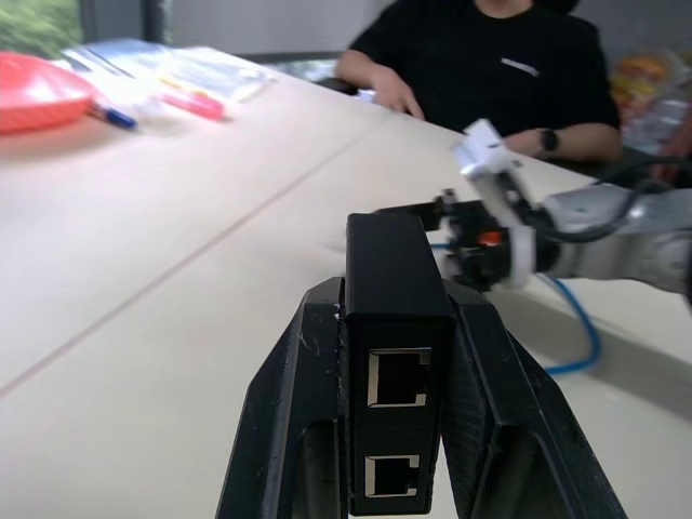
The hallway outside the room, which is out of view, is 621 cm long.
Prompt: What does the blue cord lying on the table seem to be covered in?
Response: It seems to be covered in plastic.

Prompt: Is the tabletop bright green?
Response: No, the tabletop is a pale, off-white colour.

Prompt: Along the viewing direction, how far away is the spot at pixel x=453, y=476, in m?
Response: 0.072

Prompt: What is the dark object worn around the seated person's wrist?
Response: It is a dark wristwatch.

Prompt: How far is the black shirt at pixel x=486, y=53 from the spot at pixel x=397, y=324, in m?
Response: 1.030

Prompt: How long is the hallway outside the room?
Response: 621 cm

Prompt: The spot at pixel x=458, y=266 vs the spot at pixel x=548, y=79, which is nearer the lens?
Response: spot at pixel x=458, y=266

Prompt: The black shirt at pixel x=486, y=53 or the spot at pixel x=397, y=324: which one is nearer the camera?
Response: spot at pixel x=397, y=324

